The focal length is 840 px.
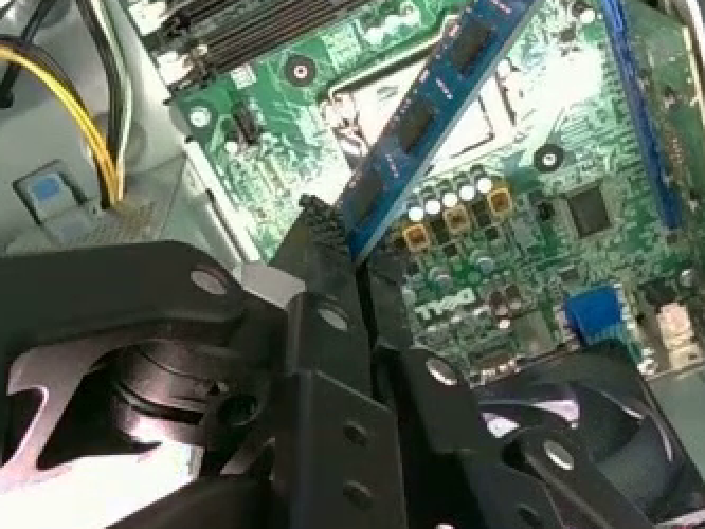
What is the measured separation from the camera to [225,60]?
31.5cm

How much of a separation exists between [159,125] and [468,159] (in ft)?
0.410

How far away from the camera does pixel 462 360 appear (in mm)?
393

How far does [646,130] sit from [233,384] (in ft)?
0.858

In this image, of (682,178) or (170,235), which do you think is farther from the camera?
(682,178)

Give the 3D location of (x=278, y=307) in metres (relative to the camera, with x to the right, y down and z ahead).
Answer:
(-0.011, 0.006, 0.124)

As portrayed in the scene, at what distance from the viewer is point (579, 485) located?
0.110 metres

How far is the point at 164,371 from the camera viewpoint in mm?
109

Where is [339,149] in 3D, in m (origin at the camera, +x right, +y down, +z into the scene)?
(-0.006, -0.046, 0.341)

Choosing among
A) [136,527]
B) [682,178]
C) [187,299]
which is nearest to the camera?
[136,527]

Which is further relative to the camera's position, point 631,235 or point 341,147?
point 631,235

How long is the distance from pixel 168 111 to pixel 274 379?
255 millimetres

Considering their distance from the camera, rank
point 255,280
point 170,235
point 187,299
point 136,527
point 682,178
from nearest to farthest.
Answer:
1. point 136,527
2. point 187,299
3. point 255,280
4. point 170,235
5. point 682,178

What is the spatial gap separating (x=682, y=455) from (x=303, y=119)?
0.595ft

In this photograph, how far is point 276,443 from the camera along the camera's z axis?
0.092 m

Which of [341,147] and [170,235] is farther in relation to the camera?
[341,147]

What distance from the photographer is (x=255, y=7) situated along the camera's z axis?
0.308 metres

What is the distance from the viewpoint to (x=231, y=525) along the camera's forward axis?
8.0 cm

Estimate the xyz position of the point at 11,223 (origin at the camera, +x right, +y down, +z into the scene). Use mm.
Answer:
(-149, -18, 357)

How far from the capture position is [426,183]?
0.350 metres

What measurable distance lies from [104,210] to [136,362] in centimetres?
23.5

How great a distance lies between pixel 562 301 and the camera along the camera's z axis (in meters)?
0.380

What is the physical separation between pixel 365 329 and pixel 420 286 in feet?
0.808
